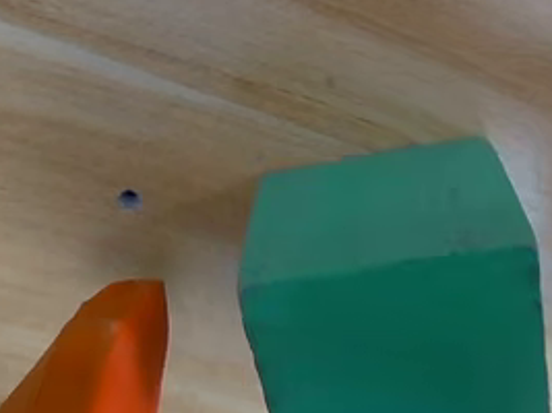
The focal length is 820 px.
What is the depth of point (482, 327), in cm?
11.2
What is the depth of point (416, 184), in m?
0.128
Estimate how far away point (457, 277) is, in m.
0.108
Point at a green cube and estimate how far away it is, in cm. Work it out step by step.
Location: (393, 312)
Endpoints: (249, 339), (540, 299)
Size in the image = √((540 - 249)² + (339 - 299)²) = 294 px
True size ≈ 4.0 cm
Depth = focal length × true size / size in the image = 820 × 4.0 / 294 = 11.2 cm
